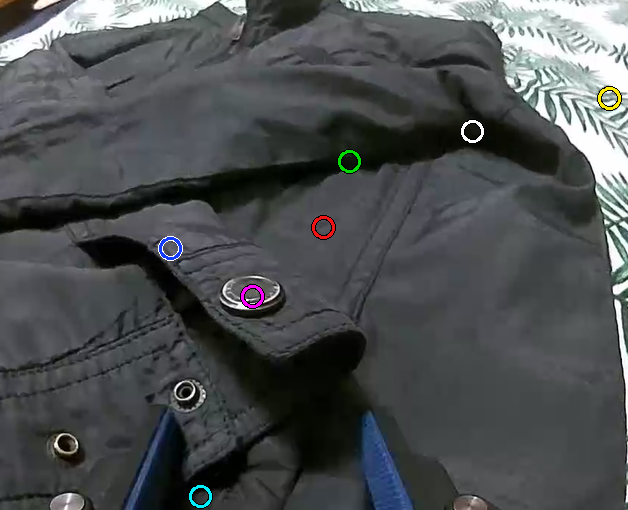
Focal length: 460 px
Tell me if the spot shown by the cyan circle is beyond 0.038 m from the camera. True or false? True.
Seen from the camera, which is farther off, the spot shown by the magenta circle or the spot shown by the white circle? spot shown by the white circle
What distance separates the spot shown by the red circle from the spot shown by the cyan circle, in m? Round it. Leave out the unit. 0.11
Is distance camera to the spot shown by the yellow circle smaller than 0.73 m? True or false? True.
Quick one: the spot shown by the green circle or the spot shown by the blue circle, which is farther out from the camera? spot shown by the green circle
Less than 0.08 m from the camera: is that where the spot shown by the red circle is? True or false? False.
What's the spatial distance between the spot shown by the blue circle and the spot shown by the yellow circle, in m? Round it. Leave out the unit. 0.36
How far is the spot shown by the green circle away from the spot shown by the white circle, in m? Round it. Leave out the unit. 0.06
